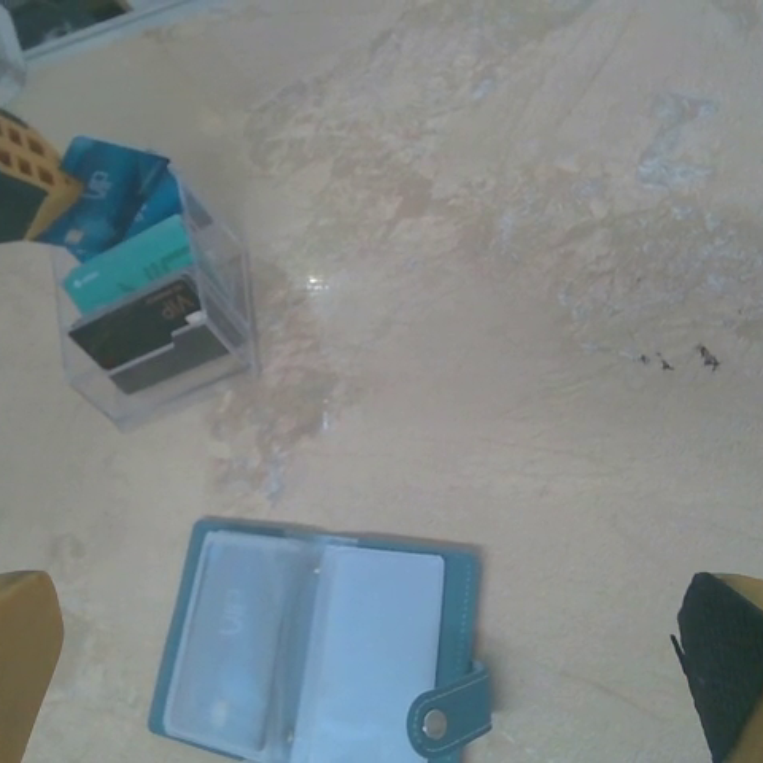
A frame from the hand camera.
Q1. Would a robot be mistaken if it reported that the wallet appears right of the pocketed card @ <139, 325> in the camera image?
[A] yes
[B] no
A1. B

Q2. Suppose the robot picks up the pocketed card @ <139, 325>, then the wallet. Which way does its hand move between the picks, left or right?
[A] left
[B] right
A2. B

